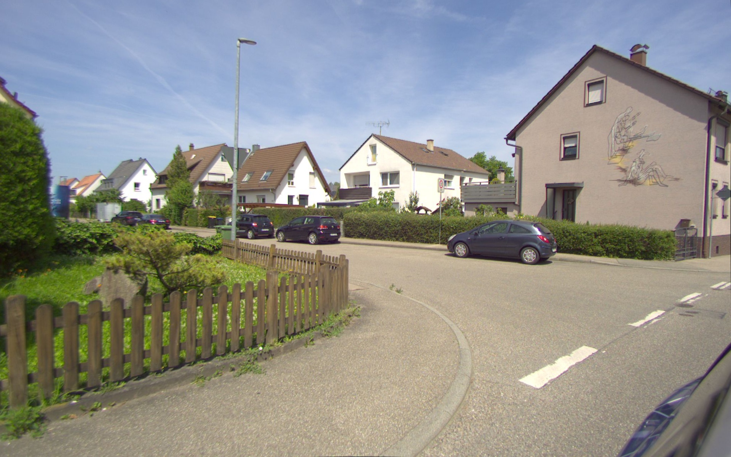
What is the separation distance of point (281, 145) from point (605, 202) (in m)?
34.6

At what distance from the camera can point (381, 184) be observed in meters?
34.1

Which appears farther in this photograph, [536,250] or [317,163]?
[317,163]

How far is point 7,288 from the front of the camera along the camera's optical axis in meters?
5.35

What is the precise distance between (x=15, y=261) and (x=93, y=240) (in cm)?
243

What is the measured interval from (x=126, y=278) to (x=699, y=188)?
1997cm

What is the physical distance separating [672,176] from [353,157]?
25278 millimetres

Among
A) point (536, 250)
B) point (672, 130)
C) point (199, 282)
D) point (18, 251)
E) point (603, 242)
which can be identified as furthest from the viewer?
point (672, 130)

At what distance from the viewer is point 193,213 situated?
116 ft

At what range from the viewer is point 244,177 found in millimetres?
44856

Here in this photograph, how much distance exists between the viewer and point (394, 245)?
1869 cm

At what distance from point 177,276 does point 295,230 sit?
1483 cm

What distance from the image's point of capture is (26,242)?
247 inches

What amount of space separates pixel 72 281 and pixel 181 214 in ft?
108

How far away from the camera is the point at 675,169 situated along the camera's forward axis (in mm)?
16056

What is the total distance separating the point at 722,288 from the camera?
8957mm

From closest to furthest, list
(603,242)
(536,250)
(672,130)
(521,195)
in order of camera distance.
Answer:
(536,250)
(603,242)
(672,130)
(521,195)

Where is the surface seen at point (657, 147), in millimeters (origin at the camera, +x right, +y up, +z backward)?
(13028, 3232, -16585)

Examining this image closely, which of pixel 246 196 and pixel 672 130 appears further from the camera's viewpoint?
pixel 246 196

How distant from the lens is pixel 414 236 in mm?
19435

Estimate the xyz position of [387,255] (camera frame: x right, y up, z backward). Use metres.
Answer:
(1.07, -1.17, -14.75)

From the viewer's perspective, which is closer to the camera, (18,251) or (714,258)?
(18,251)

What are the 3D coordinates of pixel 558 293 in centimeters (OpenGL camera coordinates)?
(412, -138, -788)
